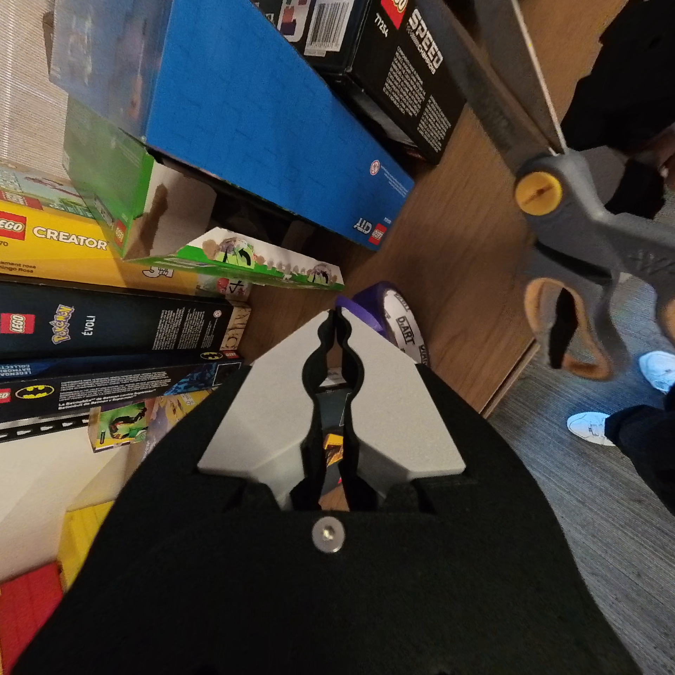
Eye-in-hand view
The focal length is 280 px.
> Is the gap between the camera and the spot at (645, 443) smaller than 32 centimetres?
no
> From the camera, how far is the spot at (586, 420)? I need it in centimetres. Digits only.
106
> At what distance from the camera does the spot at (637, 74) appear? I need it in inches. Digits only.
4
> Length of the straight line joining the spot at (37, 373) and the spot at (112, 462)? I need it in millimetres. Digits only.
630
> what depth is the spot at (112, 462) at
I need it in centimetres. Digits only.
73
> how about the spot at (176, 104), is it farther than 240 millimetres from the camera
no
